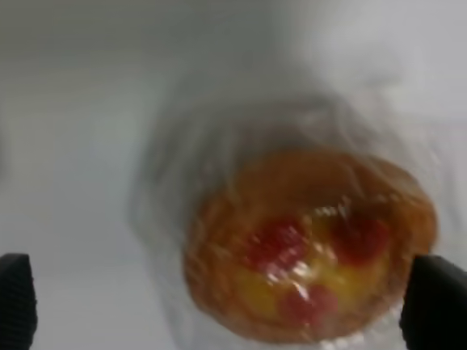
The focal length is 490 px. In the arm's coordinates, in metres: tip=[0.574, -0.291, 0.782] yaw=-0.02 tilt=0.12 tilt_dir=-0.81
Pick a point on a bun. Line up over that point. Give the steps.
Bun: pixel (310, 245)
Where the gripper would land: (218, 257)
Offset right in the image ≈ 0.025 m
Offset up in the image ≈ 0.004 m
Image right, in the arm's axes = (cos(yaw), sin(yaw)) = (cos(-0.02), sin(-0.02)) = (1.000, -0.020)
Image up, in the arm's axes = (-sin(yaw), cos(yaw)) = (0.020, 1.000)
Move = offset right * image right + offset up * image up = 0.025 * (1.000, -0.020) + 0.004 * (0.020, 1.000) = (0.025, 0.004) m
Goal = tip + move = (0.574, -0.291) + (0.025, 0.004) = (0.599, -0.287) m
Length of the move = sqrt(0.025^2 + 0.004^2) = 0.025 m
Lined up already (within 0.02 m)? 0.025 >= 0.02, so no
